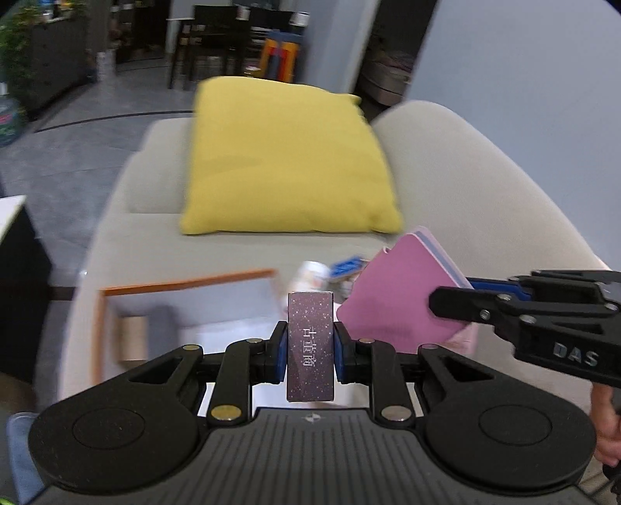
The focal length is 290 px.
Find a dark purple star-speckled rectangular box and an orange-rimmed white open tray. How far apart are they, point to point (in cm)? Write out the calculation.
Dark purple star-speckled rectangular box: at (311, 345), depth ≈ 13.2 cm
Orange-rimmed white open tray: at (186, 285), depth ≈ 30.2 cm
Gap in the image plane ≈ 14.0 cm
Depth gap = 30.2 − 13.2 = 17.0 cm
Total distance = √(gap in the image plane² + depth gap²) = √(14.0² + 17.0²) = 22.0 cm
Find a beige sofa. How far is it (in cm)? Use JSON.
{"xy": [241, 248], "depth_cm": 51.1}
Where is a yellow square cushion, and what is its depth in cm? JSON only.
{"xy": [287, 155], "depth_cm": 52.2}
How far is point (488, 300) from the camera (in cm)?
13.7
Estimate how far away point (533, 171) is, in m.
0.528
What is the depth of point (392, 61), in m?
2.458
